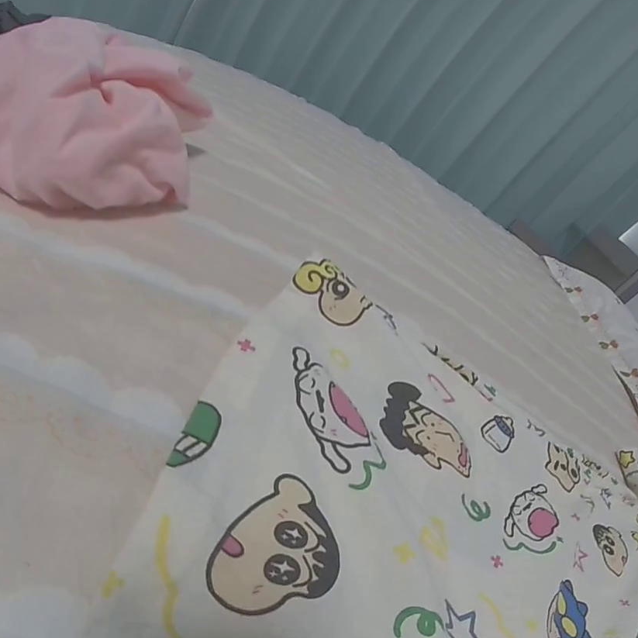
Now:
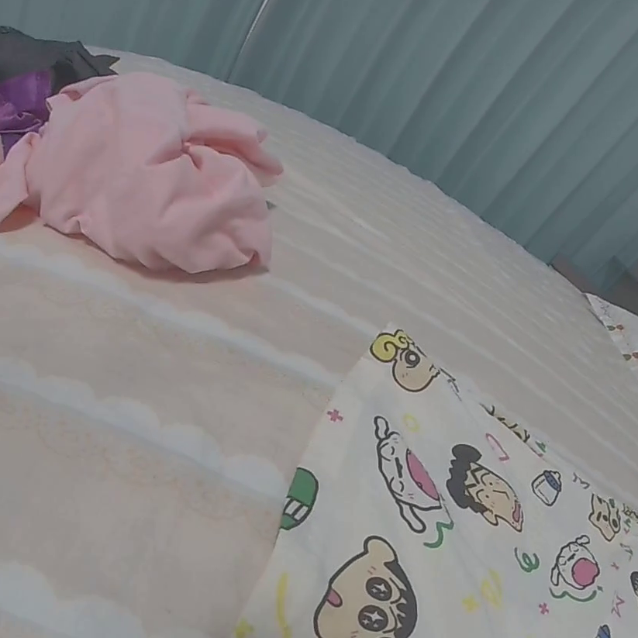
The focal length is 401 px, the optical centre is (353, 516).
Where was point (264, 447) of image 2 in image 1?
[160, 380]
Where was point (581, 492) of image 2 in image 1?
[537, 440]
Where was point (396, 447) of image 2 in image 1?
[318, 380]
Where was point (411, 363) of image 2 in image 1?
[339, 294]
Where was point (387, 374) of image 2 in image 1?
[312, 307]
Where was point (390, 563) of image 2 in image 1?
[306, 505]
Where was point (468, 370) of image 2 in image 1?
[410, 312]
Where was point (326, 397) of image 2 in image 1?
[237, 327]
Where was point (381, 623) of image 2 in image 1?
[291, 575]
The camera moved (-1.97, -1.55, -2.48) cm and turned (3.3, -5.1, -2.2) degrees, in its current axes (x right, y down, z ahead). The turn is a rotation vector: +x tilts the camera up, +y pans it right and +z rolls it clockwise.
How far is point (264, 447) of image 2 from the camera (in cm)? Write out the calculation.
Same point in image 1: (160, 380)
Lens distortion: too large to triangulate
Depth by eye ≈ 16.9 cm
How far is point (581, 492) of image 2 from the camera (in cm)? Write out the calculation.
Same point in image 1: (537, 440)
Lens distortion: too large to triangulate
Depth by eye ≈ 28.9 cm
